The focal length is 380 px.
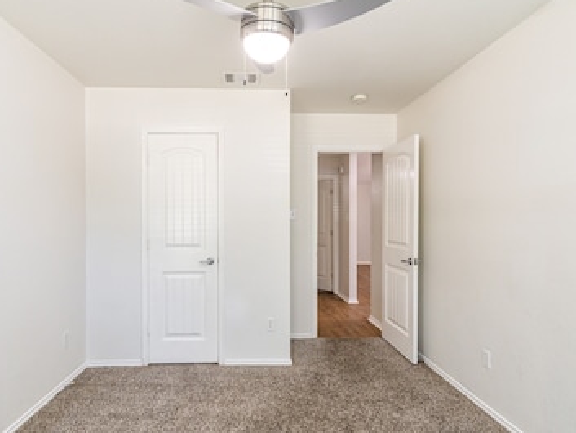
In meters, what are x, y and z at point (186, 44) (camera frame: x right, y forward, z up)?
(-0.65, 2.42, 1.08)

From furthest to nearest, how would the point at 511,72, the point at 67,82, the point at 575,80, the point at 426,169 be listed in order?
the point at 426,169, the point at 67,82, the point at 511,72, the point at 575,80

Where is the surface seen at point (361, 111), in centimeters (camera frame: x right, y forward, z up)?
(74, 406, 107)

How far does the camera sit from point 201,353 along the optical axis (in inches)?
128

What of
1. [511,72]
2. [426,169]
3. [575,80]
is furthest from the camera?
[426,169]

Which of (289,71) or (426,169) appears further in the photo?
(426,169)

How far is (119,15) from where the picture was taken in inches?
81.3

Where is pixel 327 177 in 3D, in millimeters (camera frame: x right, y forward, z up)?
(654, 6810, 672)

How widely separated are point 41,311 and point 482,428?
2.89 meters

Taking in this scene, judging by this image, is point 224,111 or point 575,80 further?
point 224,111

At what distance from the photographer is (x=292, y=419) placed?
7.73 ft

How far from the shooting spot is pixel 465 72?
2838 millimetres

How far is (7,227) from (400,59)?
8.91 feet

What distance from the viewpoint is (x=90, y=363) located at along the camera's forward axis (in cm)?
311

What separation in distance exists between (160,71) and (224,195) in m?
1.07

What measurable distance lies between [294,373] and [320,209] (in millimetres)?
4183

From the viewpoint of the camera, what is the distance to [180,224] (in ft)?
10.7

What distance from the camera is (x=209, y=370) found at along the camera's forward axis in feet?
10.2

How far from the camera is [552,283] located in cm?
203

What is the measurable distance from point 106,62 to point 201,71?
26.2 inches

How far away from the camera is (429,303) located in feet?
11.1

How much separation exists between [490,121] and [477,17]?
67cm

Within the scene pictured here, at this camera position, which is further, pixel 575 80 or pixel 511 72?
pixel 511 72
